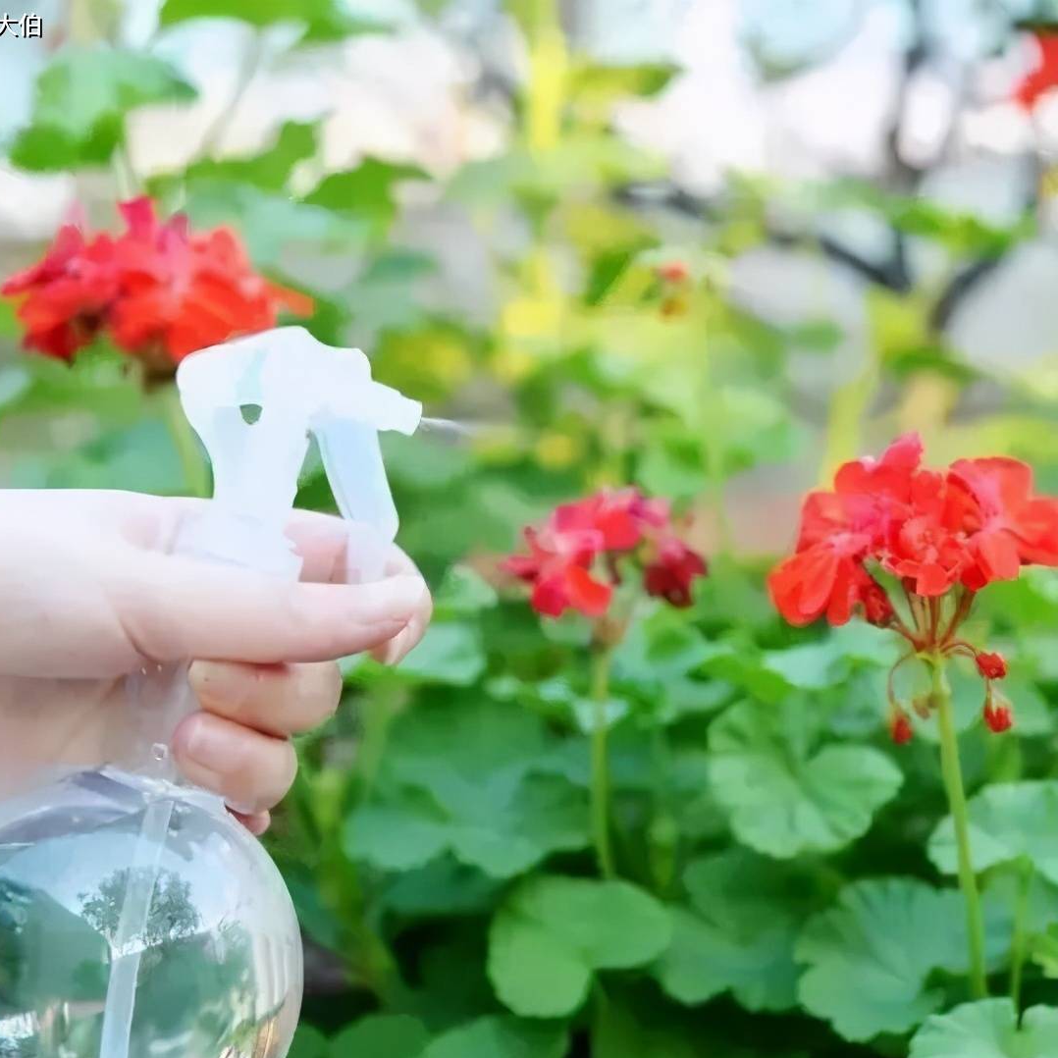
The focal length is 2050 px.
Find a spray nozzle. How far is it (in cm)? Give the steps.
Position in the image: (273, 444)
Edges: (245, 339), (353, 579)
Apparent size = √((353 − 245)² + (579 − 339)²) = 263 px
Physical size ≈ 5.9 cm
Distance = focal length × physical size ÷ apparent size = 2050 × 5.9 ÷ 263 = 46.0 cm
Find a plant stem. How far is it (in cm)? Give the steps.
Position in the image: (959, 824)
Edges: (936, 657), (981, 995)
Apparent size = √((981 − 936)² + (995 − 657)²) = 341 px
Physical size ≈ 9.2 cm
Distance = focal length × physical size ÷ apparent size = 2050 × 9.2 ÷ 341 = 55.3 cm
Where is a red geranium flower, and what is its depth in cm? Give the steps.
Position in the image: (145, 290)
Edges: (2, 292), (305, 298)
Apparent size = √((305 − 2)² + (298 − 292)²) = 303 px
Physical size ≈ 9.7 cm
Distance = focal length × physical size ÷ apparent size = 2050 × 9.7 ÷ 303 = 65.6 cm
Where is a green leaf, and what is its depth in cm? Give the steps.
Position in the image: (469, 792)
Edges: (348, 817), (582, 789)
Apparent size = √((582 − 348)² + (817 − 789)²) = 236 px
Physical size ≈ 7.8 cm
Distance = focal length × physical size ÷ apparent size = 2050 × 7.8 ÷ 236 = 67.8 cm
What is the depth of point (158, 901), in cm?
48.0
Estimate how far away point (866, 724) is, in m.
0.69
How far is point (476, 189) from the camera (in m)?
0.91
